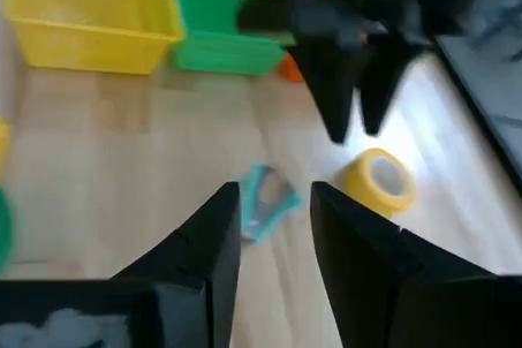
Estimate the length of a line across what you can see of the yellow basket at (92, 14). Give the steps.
Real size ≈ 11.4 cm
Edge pixels: (4, 3), (176, 3)
Size in pixels = 176 − 4 = 172 px
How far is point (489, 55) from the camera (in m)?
2.904
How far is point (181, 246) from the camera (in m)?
0.069
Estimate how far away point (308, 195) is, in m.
0.315
